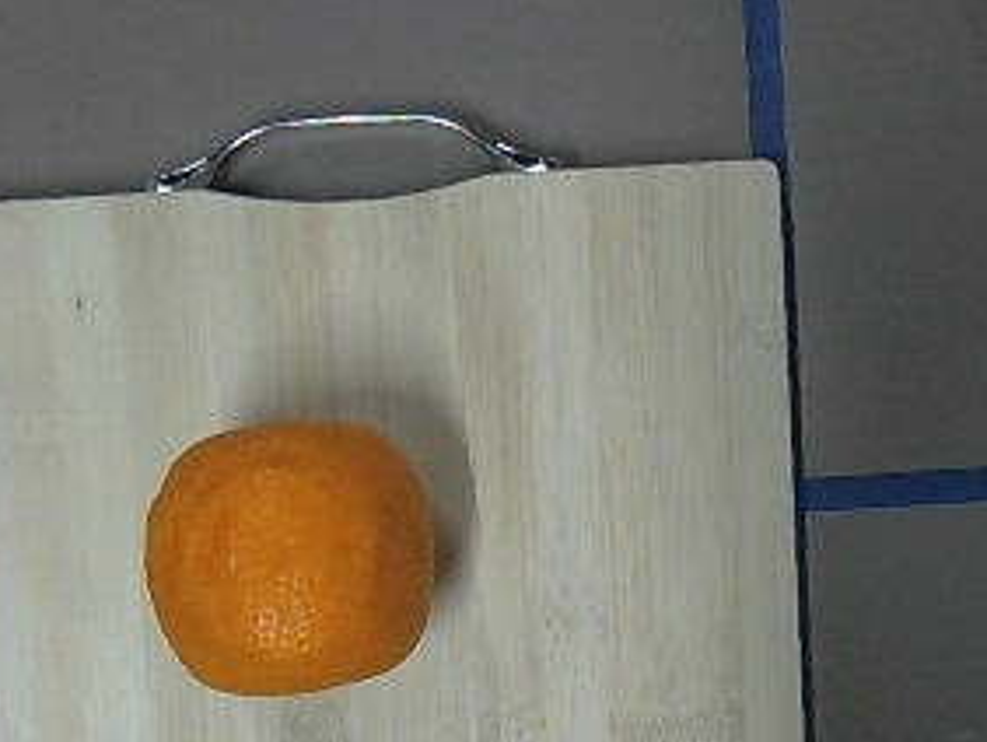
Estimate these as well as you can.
Looking at the picture, what's the actual width of the orange at <292, 530>?
(A) 70 millimeters
(B) 40 millimeters
=> (A)
Estimate the distance between the camera and the orange at <292, 530>.
(A) 269 millimeters
(B) 394 millimeters
=> (B)
